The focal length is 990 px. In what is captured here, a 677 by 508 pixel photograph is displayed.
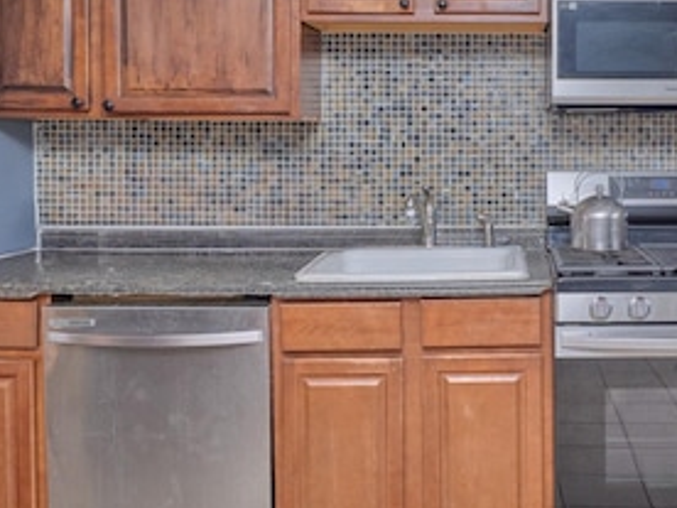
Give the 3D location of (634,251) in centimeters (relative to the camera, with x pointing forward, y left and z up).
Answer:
(285, -88, 1)

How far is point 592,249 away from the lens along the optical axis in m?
2.90

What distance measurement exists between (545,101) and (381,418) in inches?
48.3

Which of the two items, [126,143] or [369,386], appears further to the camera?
[126,143]

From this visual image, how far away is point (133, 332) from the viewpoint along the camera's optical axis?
2653mm

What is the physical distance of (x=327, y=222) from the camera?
329 centimetres

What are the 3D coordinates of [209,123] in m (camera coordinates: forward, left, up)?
(3.31, 0.41, 0.43)

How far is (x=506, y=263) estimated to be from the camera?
293 centimetres

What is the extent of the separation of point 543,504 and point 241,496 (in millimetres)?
797

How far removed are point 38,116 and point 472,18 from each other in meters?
1.33

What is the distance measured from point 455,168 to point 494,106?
239mm

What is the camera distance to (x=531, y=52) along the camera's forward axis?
316 centimetres

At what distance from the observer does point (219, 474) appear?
2.66 m

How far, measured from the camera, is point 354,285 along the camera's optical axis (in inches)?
103

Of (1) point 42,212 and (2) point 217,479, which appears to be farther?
(1) point 42,212

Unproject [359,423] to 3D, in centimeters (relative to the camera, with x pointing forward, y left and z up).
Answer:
(262, -6, -45)

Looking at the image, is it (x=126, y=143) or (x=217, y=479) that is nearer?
(x=217, y=479)

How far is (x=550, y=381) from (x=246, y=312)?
0.82 m

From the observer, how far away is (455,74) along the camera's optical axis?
10.5 feet

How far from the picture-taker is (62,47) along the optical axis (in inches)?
119

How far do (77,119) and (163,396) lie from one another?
3.34 ft
